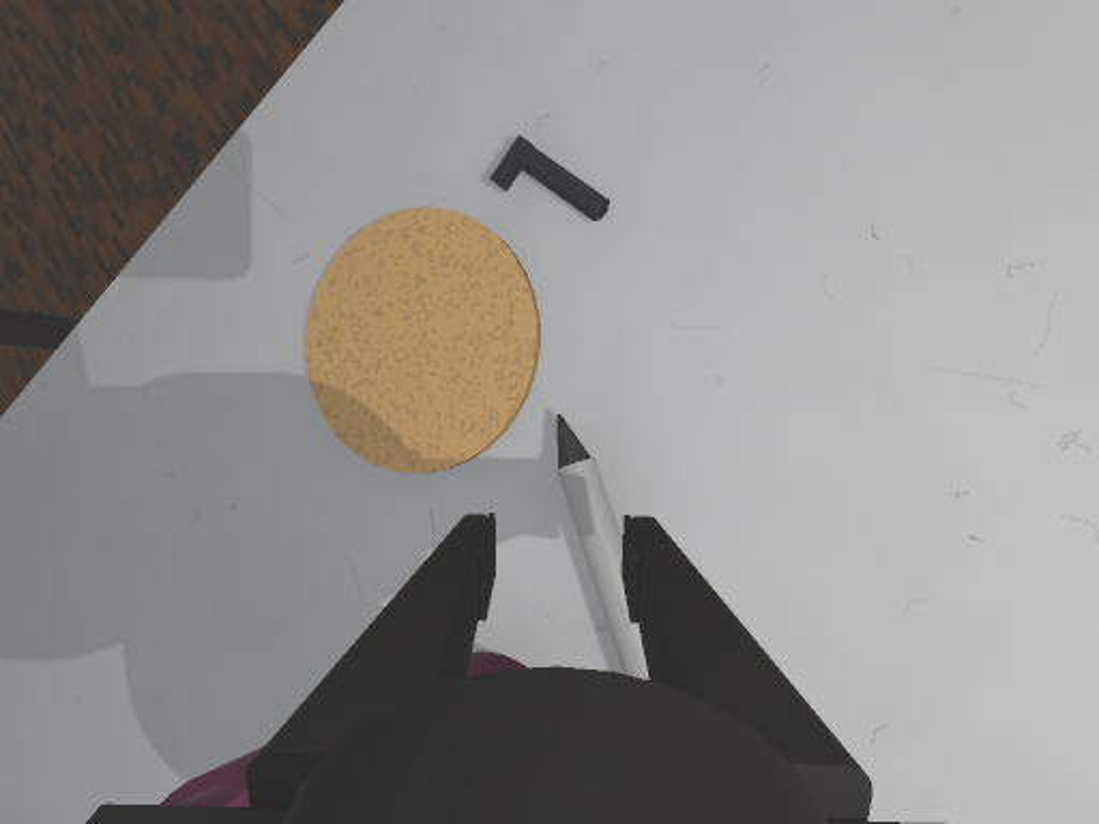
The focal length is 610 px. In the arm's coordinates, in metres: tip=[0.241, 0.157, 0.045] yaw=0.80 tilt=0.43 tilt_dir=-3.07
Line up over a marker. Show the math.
Marker: pixel (599, 543)
Spot straight below the gripper: (592, 524)
Error right in the image ~ 0.003 m
Error up in the image ~ -0.006 m
Image right, in the arm's axes = (cos(yaw), sin(yaw)) = (cos(0.80), sin(0.80)) = (0.697, 0.717)
Image up, in the arm's axes = (-sin(yaw), cos(yaw)) = (-0.717, 0.697)
Move = error right * image right + error up * image up = 0.003 * (0.697, 0.717) + (-0.006) * (-0.717, 0.697) = (0.006, -0.002) m
Goal = tip + move = (0.241, 0.157) + (0.006, -0.002) = (0.247, 0.155) m
Distance to move = sqrt(0.006**2 + (-0.002)**2) = 0.006 m
Lined up already (within 0.02 m)? 0.006 < 0.02, so yes
